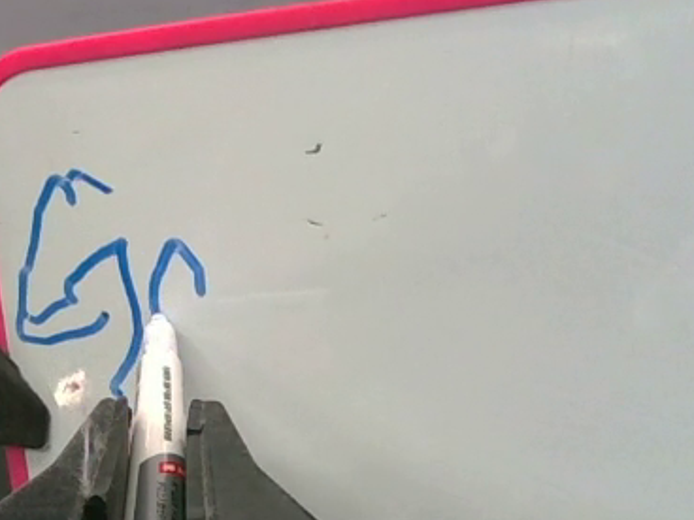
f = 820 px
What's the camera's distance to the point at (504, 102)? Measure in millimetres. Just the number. 178
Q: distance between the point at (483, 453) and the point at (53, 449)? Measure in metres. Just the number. 0.114
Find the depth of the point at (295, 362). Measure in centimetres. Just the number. 19.6
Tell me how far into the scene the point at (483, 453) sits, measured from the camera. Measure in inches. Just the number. 7.5
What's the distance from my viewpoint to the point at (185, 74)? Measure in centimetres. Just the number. 18.9
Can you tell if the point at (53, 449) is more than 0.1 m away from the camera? Yes
